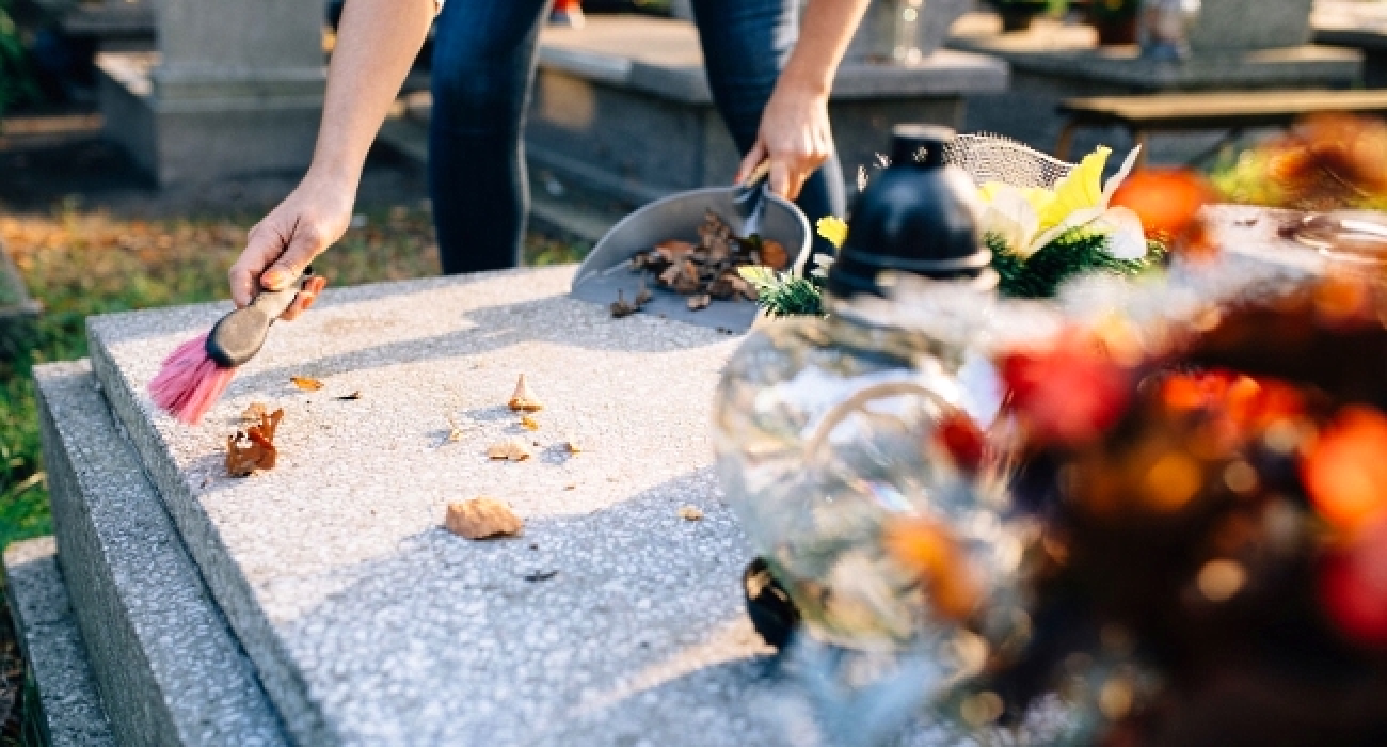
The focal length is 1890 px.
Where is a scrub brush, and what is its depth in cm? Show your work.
Position in the image: (220, 353)
Endpoints: (161, 406), (312, 269)
Size in the image = sqrt((312 - 161)^2 + (406 - 269)^2) = 204 px
Real size ≈ 15.9 cm
Distance = focal length * real size / size in the image = 1890 * 15.9 / 204 = 147.3 cm
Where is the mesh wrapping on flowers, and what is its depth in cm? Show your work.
Position in the image: (1003, 161)
Endpoints: (944, 148), (1065, 173)
Size in the image = sqrt((1065 - 944)^2 + (173 - 148)^2) = 124 px
Real size ≈ 10.0 cm
Distance = focal length * real size / size in the image = 1890 * 10.0 / 124 = 152.4 cm
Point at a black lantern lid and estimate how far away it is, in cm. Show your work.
Position in the image: (912, 218)
Endpoints: (871, 293), (952, 131)
Size in the image = sqrt((952 - 871)^2 + (293 - 131)^2) = 181 px
Real size ≈ 11.0 cm
Distance = focal length * real size / size in the image = 1890 * 11.0 / 181 = 114.9 cm
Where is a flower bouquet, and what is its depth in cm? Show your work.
Position in the image: (1016, 225)
Endpoints: (743, 272), (1127, 208)
Size in the image = sqrt((1127 - 743)^2 + (272 - 208)^2) = 389 px
Real size ≈ 28.9 cm
Distance = focal length * real size / size in the image = 1890 * 28.9 / 389 = 140.4 cm
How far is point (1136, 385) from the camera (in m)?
0.955
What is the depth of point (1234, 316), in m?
0.966
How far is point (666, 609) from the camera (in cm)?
126.1
